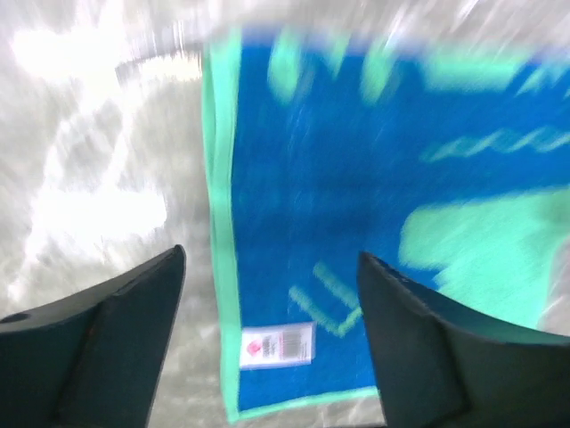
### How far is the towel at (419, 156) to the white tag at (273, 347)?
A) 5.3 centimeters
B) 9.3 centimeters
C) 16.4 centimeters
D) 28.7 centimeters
C

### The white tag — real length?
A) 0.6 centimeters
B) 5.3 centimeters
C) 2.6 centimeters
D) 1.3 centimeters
B

